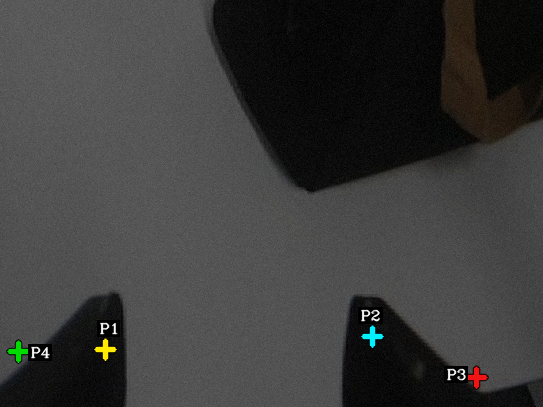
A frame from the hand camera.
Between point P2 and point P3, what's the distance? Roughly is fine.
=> ~357 millimeters
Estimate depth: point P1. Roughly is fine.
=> It's 100 millimeters away.
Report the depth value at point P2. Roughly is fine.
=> Point P2 sits about 104 millimeters away.
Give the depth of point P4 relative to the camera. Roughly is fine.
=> 349 millimeters, roughly.
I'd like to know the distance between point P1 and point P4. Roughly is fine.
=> 275 millimeters
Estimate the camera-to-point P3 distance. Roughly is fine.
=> 433 millimeters.
